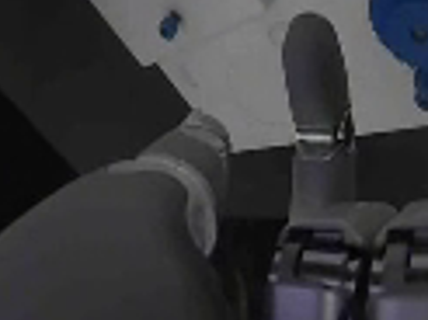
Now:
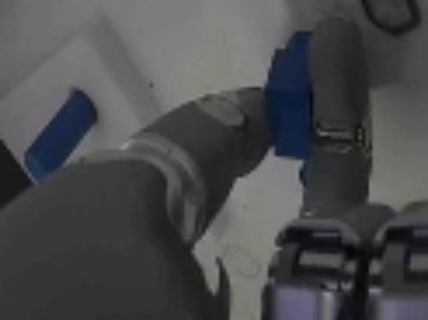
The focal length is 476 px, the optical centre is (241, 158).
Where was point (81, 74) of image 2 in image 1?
out of view
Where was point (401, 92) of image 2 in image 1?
out of view
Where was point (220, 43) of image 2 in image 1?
out of view
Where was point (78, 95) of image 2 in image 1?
out of view
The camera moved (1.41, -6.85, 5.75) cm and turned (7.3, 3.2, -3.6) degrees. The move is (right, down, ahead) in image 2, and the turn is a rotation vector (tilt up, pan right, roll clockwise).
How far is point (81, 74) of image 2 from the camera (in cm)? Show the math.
In image 1: out of view, so can't triangulate
Depth ≈ 20.2 cm
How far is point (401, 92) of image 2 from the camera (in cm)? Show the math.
In image 1: out of view, so can't triangulate
Depth ≈ 14.4 cm
